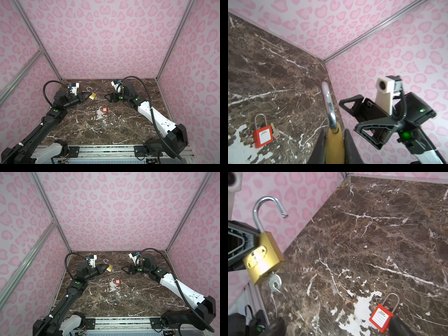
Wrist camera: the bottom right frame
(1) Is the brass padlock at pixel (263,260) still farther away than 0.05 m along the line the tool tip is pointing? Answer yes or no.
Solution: Yes.
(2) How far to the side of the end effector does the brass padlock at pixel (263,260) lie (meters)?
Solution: Left: 0.078 m.
